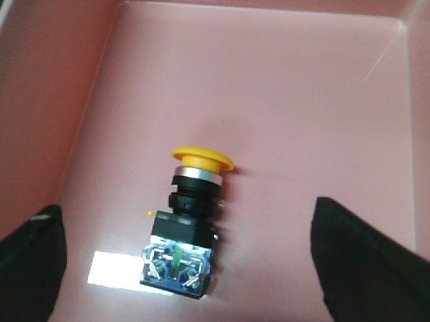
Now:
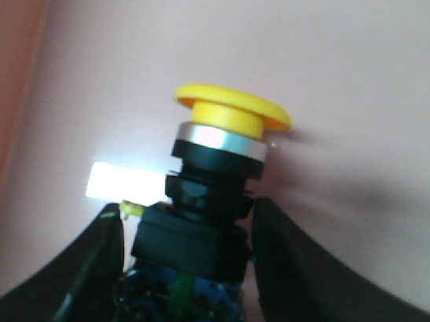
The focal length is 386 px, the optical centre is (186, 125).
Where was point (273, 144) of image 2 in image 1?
[225, 177]
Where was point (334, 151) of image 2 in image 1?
[260, 179]
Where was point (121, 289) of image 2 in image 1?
on the gripper
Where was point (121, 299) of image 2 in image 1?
on the gripper
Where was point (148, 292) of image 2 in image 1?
on the gripper
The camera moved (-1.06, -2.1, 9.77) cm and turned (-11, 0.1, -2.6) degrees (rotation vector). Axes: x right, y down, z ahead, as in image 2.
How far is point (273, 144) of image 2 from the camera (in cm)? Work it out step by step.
In image 1: (225, 177)
Lens distortion: small
Corrected for the turn = (225, 177) rotated by (11, -0.1, 2.6) degrees = (223, 104)
Parallax in x = 223 - 273 = -50 px
Pixels from centre = 223 - 186 = 37 px
Depth = (focal length × move right - pixels from centre × move ahead) / parallax = (386 × (-1.06) - 37 × 9.77) / (-50) = (-409.16 - 361.49) / (-50) = -770.65 / (-50) = 15.4 cm
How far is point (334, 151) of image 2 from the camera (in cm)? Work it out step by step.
In image 1: (260, 179)
Lens distortion: small
Corrected for the turn = (260, 179) rotated by (11, -0.1, 2.6) degrees = (258, 108)
Parallax in x = 258 - 334 = -76 px
Pixels from centre = 258 - 186 = 72 px
Depth = (focal length × move right - pixels from centre × move ahead) / parallax = (386 × (-1.06) - 72 × 9.77) / (-76) = (-409.16 - 703.44) / (-76) = -1112.6 / (-76) = 14.6 cm
